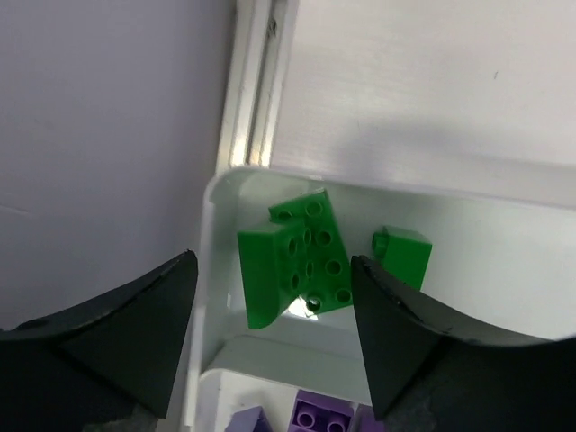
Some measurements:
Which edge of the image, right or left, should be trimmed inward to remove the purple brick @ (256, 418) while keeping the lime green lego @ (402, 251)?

left

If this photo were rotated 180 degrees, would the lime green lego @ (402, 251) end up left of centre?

yes

